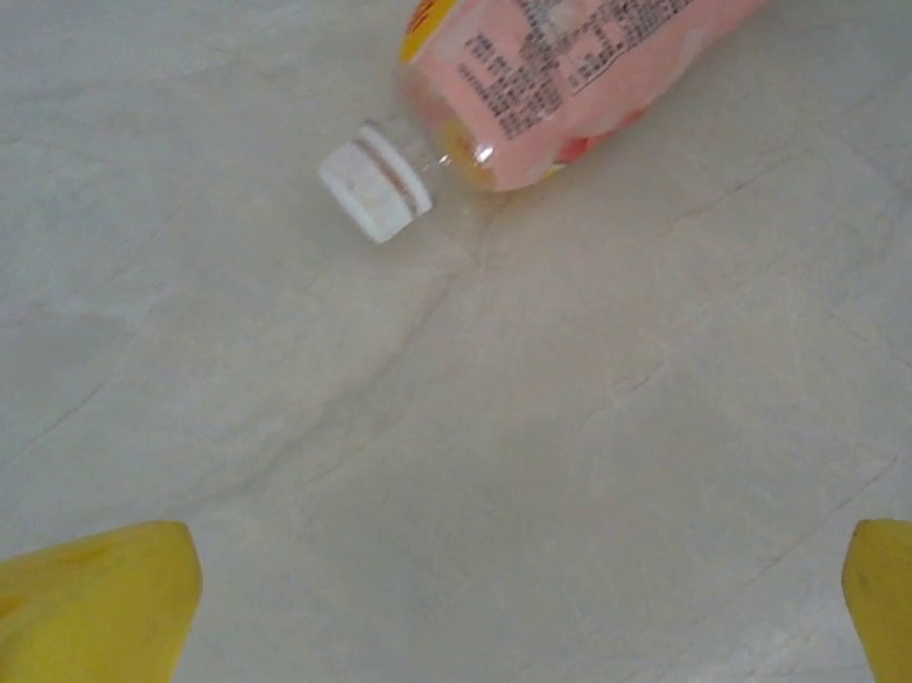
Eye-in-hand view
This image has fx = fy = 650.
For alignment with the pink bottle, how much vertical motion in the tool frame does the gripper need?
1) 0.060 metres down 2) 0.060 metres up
2) 0.060 metres up
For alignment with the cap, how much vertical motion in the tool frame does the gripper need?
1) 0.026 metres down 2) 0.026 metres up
2) 0.026 metres up
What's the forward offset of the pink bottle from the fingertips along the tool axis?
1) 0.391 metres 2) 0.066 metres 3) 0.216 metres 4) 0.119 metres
4) 0.119 metres
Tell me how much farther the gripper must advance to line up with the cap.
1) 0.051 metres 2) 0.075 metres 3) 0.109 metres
3) 0.109 metres
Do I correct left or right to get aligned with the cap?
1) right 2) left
2) left
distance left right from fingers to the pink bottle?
0.007 metres to the right
